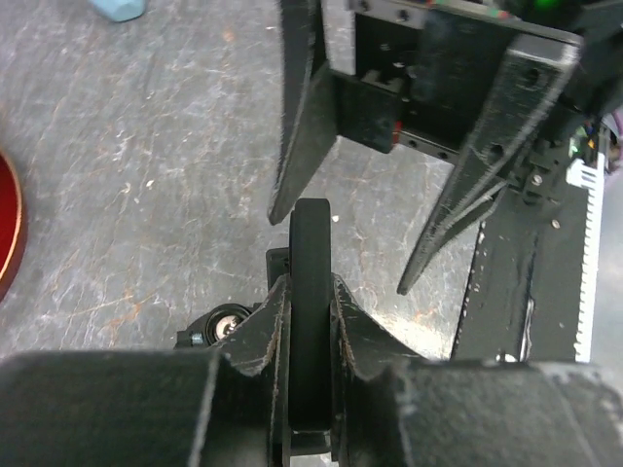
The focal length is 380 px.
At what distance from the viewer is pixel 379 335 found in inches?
3.46

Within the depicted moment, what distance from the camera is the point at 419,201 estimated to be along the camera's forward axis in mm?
422

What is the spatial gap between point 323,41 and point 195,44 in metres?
0.371

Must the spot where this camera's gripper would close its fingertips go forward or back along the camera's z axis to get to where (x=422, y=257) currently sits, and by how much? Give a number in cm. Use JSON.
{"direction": "forward", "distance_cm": 3.7}

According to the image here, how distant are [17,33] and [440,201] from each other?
575mm

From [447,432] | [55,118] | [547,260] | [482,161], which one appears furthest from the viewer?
[55,118]

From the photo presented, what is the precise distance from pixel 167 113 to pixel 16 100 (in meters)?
0.174

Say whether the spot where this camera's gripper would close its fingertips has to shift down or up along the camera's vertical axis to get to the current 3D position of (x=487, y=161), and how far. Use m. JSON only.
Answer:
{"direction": "up", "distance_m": 0.051}

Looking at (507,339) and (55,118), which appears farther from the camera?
(55,118)

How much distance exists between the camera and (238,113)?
0.451 meters

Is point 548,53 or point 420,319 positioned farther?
point 420,319

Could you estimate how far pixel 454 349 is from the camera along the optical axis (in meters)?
0.365

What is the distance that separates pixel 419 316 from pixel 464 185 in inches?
9.07

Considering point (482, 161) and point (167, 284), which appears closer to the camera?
point (482, 161)

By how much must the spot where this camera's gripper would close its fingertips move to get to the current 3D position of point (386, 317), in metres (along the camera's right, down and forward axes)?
(0.070, 0.062, 0.223)

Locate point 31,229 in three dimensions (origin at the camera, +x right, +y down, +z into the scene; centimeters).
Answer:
(-28.9, -0.6, 38.2)

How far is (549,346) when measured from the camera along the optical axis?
0.368m

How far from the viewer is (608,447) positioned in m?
0.030

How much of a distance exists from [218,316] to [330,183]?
190 mm

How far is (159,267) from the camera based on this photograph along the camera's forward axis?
14.81 inches

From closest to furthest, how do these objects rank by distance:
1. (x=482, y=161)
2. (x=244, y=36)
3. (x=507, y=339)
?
(x=482, y=161)
(x=507, y=339)
(x=244, y=36)

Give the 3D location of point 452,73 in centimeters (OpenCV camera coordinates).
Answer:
(6.2, -7.4, 17.3)

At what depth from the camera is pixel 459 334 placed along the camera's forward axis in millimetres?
370

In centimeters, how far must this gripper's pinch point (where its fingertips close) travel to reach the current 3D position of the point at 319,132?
11.1

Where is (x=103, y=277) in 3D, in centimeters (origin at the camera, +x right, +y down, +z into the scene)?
(-20.8, 4.2, 36.9)

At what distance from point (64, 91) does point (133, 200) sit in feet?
0.576

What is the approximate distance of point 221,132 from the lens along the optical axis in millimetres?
439
